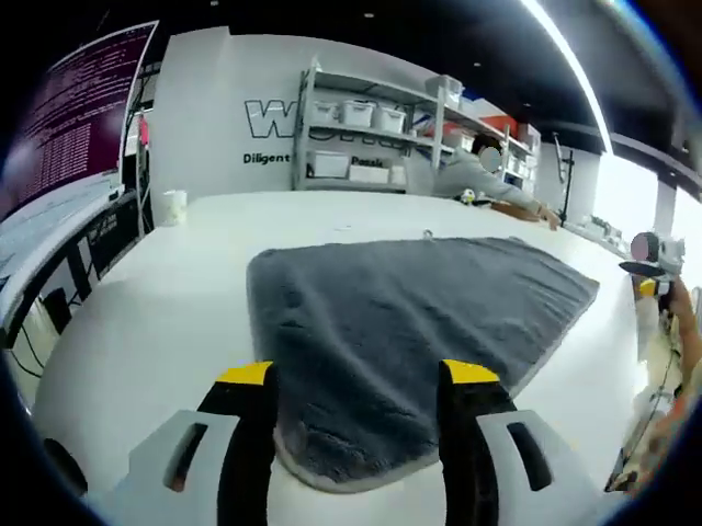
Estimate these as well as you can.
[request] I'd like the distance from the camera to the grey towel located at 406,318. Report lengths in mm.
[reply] Looks like 216 mm.
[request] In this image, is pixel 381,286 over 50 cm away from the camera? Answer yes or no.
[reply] No
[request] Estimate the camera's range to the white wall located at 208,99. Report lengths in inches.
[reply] Approximately 64.4 in.
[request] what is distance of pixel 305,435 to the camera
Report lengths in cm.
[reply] Close to 10.4 cm.
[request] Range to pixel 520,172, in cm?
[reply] It's about 318.3 cm away.
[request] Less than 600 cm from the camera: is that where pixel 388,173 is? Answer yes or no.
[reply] Yes
